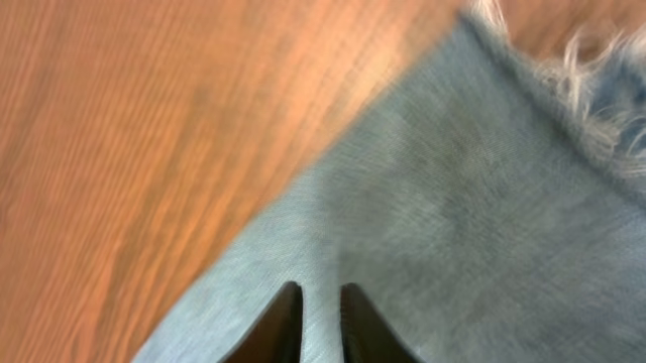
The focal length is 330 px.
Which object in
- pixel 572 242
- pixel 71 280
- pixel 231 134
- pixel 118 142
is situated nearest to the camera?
pixel 572 242

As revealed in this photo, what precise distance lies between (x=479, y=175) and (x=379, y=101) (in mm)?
45

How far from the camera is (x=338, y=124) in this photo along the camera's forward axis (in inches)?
5.09

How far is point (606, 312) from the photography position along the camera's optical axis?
4.40 inches

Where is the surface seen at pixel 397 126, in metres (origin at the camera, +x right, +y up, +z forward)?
(0.029, 0.020, 0.122)

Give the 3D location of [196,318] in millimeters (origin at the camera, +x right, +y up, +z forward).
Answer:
(-66, -73, 173)

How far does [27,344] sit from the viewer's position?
0.746 ft

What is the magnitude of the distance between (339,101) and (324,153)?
22 millimetres

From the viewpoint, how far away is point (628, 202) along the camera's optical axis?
0.104 meters

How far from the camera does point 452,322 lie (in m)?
0.129

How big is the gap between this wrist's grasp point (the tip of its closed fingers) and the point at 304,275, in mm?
53

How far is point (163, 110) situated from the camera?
0.155 m

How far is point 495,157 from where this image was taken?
11.4 centimetres

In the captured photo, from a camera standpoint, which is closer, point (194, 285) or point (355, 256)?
point (355, 256)

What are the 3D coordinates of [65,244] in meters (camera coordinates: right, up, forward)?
(-0.154, -0.039, 0.195)

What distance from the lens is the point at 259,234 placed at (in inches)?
5.92

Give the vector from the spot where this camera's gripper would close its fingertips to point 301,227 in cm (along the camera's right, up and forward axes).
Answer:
(-0.8, 1.4, 4.8)

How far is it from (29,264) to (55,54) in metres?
0.136

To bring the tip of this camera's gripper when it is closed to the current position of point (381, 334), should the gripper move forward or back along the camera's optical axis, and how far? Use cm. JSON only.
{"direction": "back", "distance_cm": 3.2}

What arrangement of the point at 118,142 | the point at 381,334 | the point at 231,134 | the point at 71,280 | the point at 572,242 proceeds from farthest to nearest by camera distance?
the point at 71,280 > the point at 118,142 > the point at 231,134 > the point at 572,242 > the point at 381,334

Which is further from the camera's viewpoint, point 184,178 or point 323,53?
point 184,178

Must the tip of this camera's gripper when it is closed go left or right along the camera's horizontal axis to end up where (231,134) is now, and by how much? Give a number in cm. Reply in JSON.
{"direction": "left", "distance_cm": 3.9}

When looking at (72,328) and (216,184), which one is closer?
(216,184)

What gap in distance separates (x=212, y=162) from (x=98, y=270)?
0.108 m

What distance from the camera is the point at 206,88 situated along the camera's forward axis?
14.5 centimetres

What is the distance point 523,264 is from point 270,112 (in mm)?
113

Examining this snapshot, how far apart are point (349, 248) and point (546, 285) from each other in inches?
2.85
